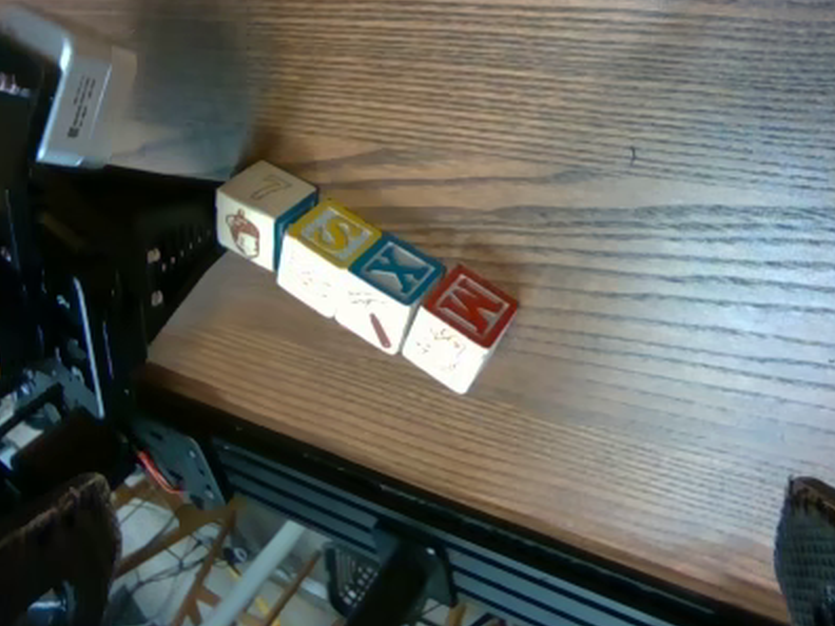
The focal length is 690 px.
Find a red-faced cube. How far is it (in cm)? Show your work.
Location: (460, 325)
Endpoints: (428, 372), (488, 282)
Size in pixels = sqrt((488 - 428)^2 + (372 - 282)^2) = 108 px
Actual size ≈ 4.2 cm
Depth = focal length * actual size / size in pixels = 690 * 4.2 / 108 = 26.8 cm
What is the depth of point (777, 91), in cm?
18.0
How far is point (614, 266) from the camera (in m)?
0.235
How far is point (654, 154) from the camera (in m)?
0.206
